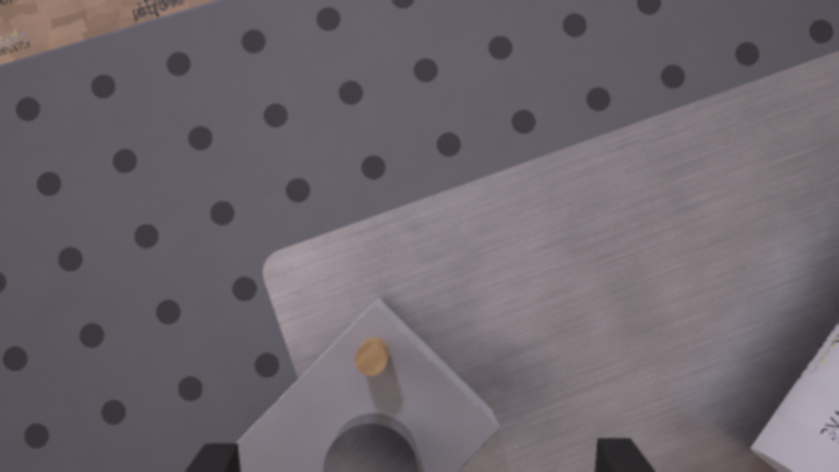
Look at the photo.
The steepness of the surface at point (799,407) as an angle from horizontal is 89°.
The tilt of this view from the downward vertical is 2°.
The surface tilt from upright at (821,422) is 21°.
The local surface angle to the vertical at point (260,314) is 90°.
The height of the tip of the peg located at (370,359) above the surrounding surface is 16 millimetres.
